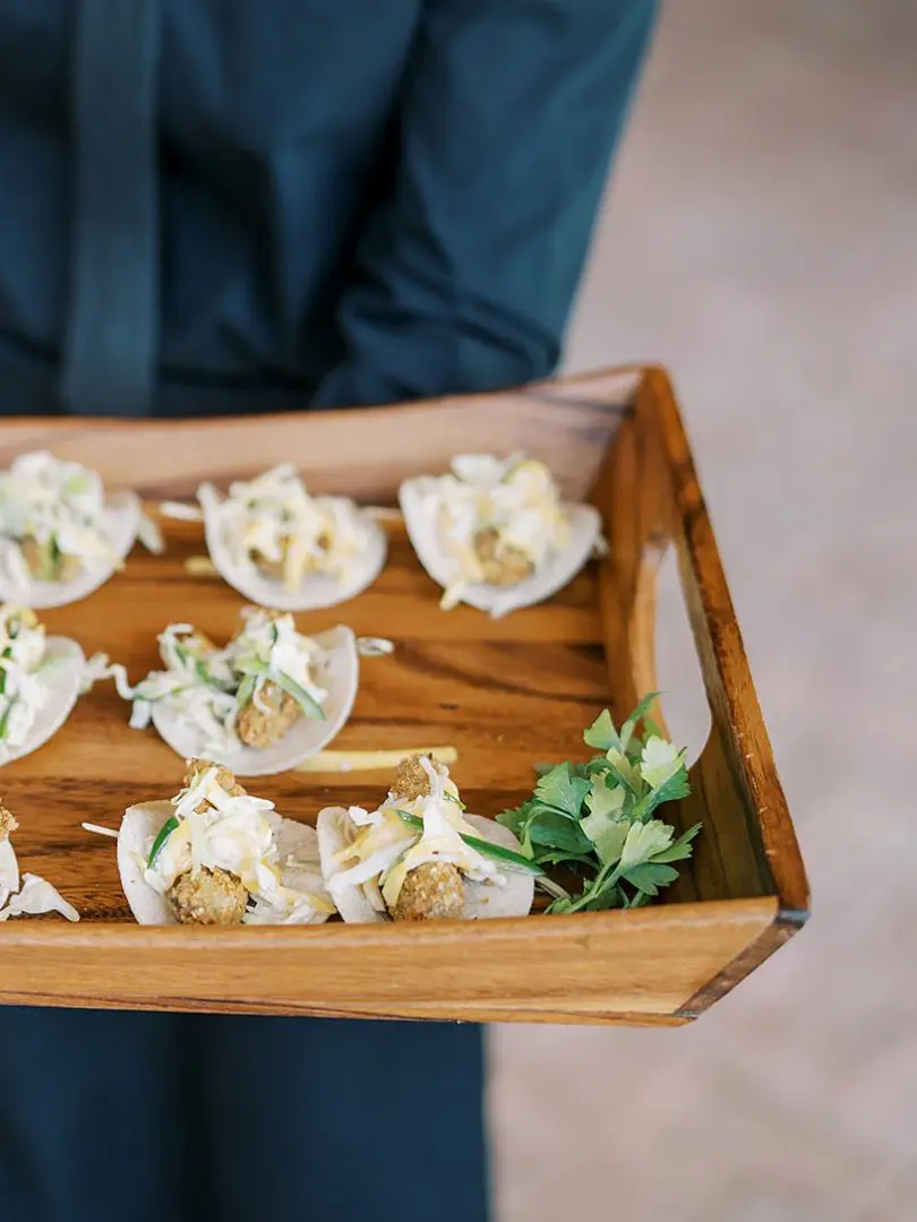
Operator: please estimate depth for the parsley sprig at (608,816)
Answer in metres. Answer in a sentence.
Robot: The camera depth at the parsley sprig at (608,816) is 0.651 meters.
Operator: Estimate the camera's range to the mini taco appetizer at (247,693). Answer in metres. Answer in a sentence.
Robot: As far as I can tell, the mini taco appetizer at (247,693) is 0.713 meters from the camera.
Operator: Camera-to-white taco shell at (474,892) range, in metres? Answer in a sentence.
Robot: Along the camera's viewing axis, the white taco shell at (474,892) is 0.649 meters out.
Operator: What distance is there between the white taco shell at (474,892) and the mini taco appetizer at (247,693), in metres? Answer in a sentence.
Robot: The distance of the white taco shell at (474,892) from the mini taco appetizer at (247,693) is about 0.123 meters.
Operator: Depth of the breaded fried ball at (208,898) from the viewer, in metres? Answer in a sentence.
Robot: From where the picture was taken, the breaded fried ball at (208,898) is about 0.633 meters away.
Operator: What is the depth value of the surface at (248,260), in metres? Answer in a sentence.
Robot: Along the camera's viewing axis, the surface at (248,260) is 0.869 meters out.
